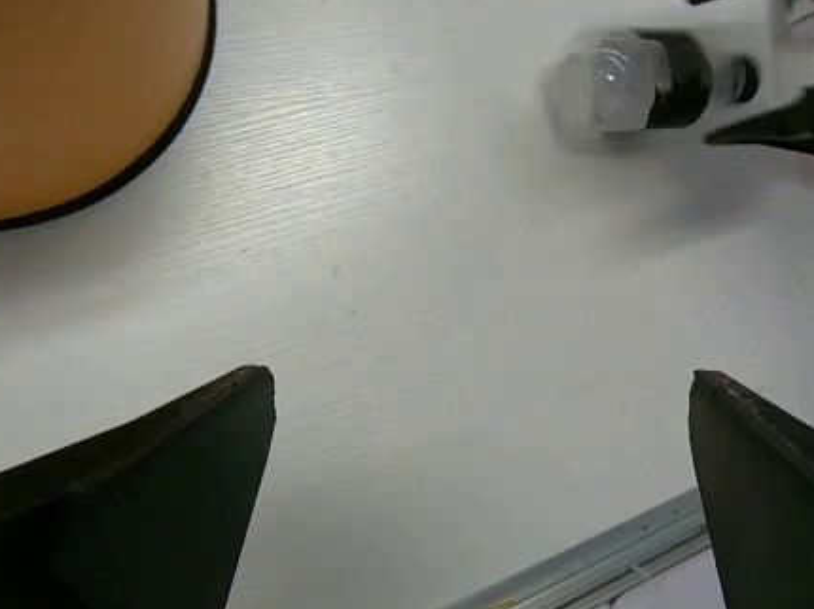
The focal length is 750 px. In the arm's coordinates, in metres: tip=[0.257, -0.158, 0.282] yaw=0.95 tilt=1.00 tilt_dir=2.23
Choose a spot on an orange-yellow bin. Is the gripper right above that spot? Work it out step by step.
Orange-yellow bin: at (44, 31)
Where the gripper would land: (291, 359)
Error right in the picture ≈ -0.090 m
Error up in the picture ≈ 0.090 m
Picture right, in the arm's axes = (cos(yaw), sin(yaw)) = (cos(0.95), sin(0.95)) = (0.582, 0.813)
Picture up, in the arm's axes = (-sin(yaw), cos(yaw)) = (-0.813, 0.582)
Move = error right × picture right + error up × picture up = -0.090 × (0.582, 0.813) + 0.090 × (-0.813, 0.582) = (-0.126, -0.021) m
Goal = tip + move = (0.257, -0.158) + (-0.126, -0.021) = (0.131, -0.179) m
Length of the move = √((-0.126)² + (-0.021)²) = 0.128 m
Lined up (within 0.02 m)? 0.128 ≥ 0.02, so no
